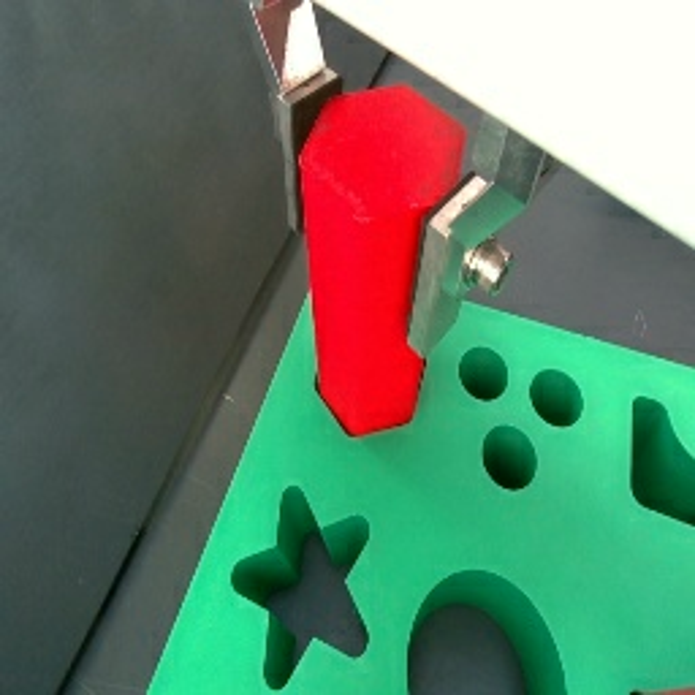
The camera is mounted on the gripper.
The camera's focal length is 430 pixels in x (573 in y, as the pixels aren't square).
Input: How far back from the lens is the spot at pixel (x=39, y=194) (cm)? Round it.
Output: 21
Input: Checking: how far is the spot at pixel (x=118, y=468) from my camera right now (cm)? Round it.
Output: 22
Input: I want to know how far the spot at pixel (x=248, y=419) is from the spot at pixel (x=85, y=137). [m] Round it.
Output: 0.15
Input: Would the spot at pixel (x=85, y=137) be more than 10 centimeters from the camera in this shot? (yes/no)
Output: Yes
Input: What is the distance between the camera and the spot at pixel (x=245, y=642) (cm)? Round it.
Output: 16
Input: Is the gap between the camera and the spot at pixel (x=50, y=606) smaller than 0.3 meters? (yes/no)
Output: Yes
